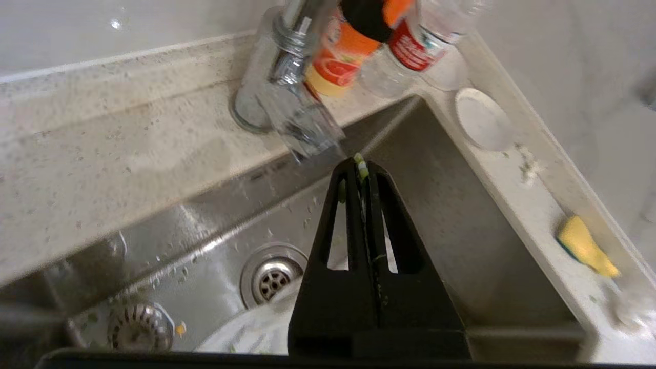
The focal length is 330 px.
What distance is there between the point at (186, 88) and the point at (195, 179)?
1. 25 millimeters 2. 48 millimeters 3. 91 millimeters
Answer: 3
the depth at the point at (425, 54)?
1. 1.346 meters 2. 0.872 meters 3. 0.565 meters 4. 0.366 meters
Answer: 4
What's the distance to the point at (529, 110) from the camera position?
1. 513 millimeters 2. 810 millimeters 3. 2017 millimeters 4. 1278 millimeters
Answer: 1
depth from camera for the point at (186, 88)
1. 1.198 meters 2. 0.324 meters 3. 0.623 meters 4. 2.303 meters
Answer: 2
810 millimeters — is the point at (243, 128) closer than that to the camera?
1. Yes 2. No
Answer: 1
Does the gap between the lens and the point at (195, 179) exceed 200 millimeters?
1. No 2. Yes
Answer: 2
